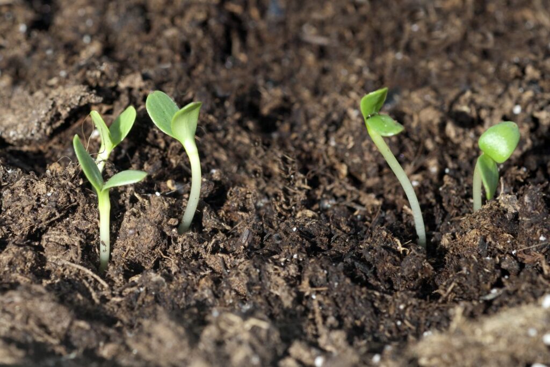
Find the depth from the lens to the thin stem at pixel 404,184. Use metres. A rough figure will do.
0.22 m
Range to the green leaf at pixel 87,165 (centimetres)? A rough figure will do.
20 cm
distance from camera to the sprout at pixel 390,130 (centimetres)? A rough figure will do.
21 cm
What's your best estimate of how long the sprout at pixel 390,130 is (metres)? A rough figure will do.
0.04 m
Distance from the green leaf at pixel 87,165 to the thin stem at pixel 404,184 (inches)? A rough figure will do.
3 in
